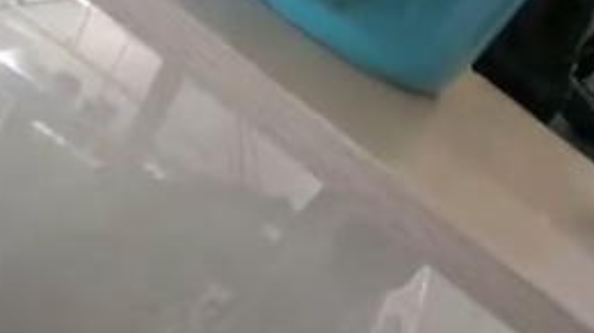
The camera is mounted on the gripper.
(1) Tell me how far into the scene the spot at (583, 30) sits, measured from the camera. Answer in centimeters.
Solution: 68.0 centimetres.
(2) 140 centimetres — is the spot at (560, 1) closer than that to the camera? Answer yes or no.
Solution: Yes.
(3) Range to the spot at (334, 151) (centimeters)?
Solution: 17.0 centimetres.
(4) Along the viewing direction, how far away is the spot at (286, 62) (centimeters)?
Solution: 18.6 centimetres.
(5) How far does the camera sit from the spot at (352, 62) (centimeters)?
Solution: 22.1 centimetres.
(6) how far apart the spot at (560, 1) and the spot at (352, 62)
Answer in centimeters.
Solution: 52.1 centimetres.
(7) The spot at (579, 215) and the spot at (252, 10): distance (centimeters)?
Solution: 11.6 centimetres.
